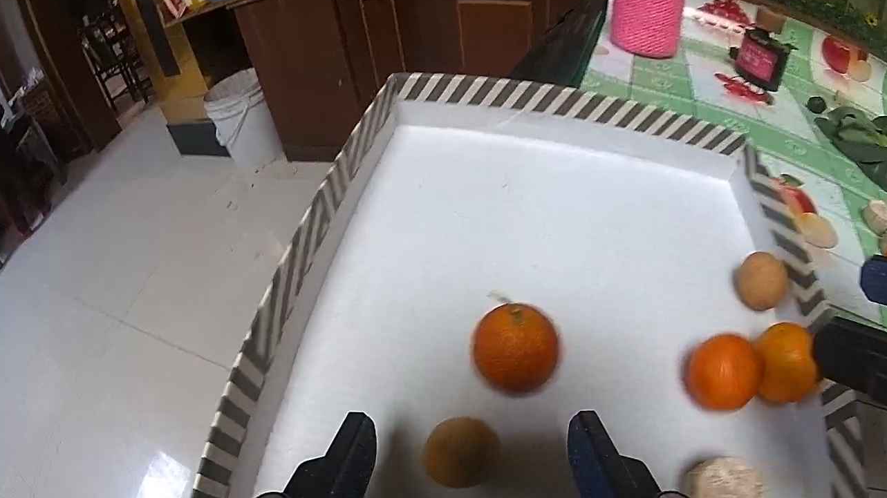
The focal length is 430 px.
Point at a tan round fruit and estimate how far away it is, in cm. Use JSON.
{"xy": [762, 277], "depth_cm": 16.5}
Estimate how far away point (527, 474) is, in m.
0.14
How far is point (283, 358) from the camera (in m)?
0.15
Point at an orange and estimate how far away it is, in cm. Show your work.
Pixel: (516, 348)
Edges: (515, 303), (515, 393)
Apparent size = 393 - 303 = 90 px
Actual size: about 3.0 cm
Depth = focal length * actual size / apparent size = 430 * 3.0 / 90 = 14.3 cm
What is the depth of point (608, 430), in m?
0.15
